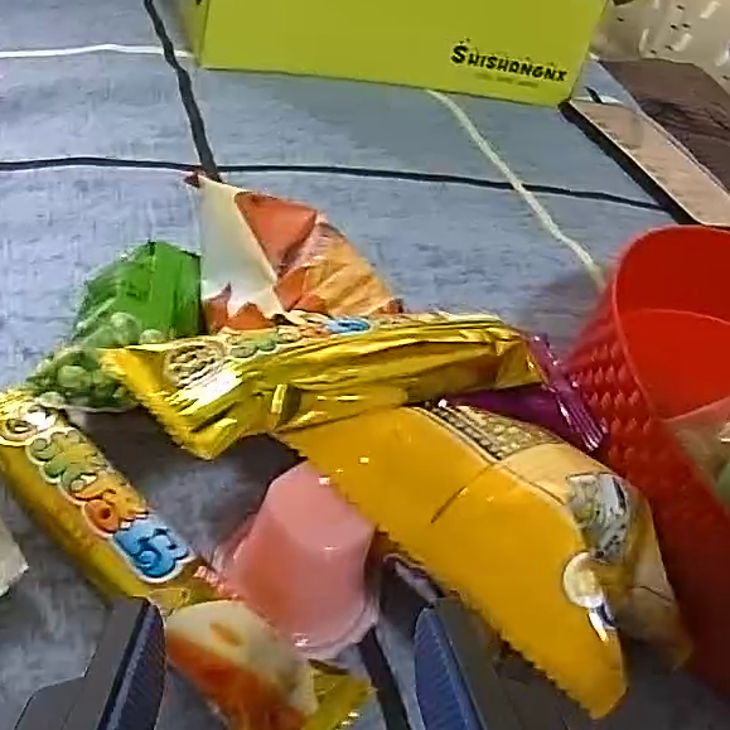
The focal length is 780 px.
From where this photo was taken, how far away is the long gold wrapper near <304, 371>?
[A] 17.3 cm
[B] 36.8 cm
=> A
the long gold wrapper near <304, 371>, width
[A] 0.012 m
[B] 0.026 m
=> B
